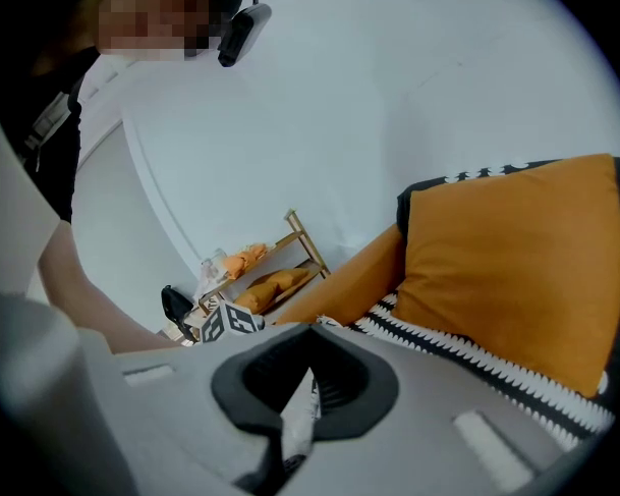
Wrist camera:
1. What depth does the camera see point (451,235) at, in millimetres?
Close to 255 millimetres.
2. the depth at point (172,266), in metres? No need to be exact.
Around 0.91 metres.
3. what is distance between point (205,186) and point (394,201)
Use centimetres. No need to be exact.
Close to 111 centimetres.
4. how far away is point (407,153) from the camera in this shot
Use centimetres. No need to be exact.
Approximately 43 centimetres.
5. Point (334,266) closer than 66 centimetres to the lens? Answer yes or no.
No
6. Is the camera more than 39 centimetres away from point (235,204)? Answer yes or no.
Yes
